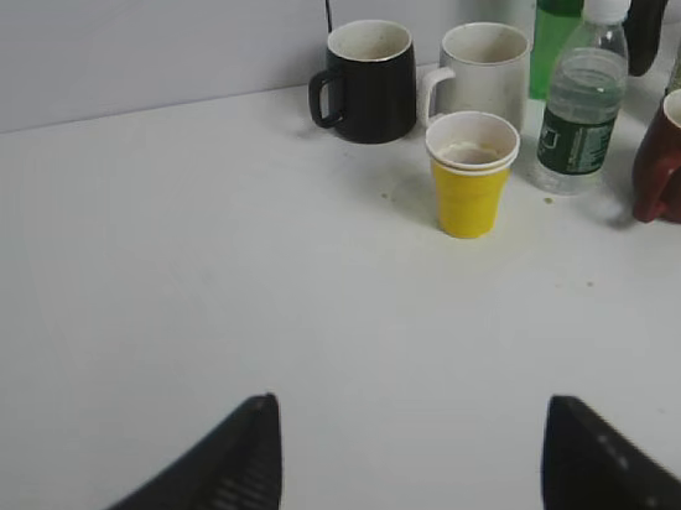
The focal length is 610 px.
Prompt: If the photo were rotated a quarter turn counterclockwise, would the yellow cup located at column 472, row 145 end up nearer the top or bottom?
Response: top

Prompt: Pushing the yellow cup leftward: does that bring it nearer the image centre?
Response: yes

